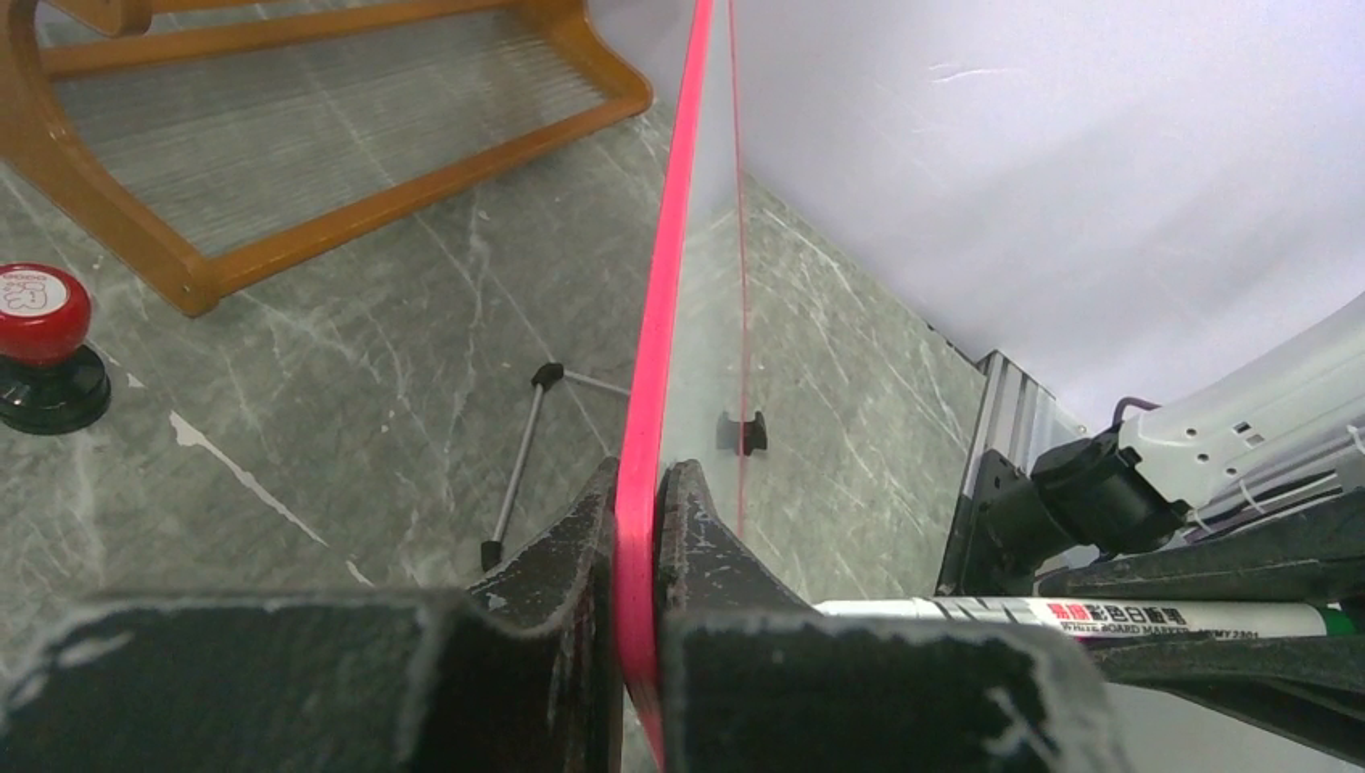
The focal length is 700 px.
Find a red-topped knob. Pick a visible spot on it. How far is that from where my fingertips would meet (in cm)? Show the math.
Where the fingertips would meet: at (652, 473), depth ≈ 14.9 cm
Red-topped knob: at (44, 298), depth ≈ 26.9 cm
Ahead = object depth - fingertip depth = 26.9 - 14.9 = 12.0 cm
Right of the fingertips ≈ -24.4 cm
Down from the fingertips ≈ -5.4 cm
Total distance = √(ahead² + right² + down²) = √(12.0² + (-24.4)² + (-5.4)²) = 27.7 cm
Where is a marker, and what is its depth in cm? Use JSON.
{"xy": [1087, 619], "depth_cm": 15.9}
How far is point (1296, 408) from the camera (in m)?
0.412
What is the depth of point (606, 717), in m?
0.078
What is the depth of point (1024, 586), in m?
0.573
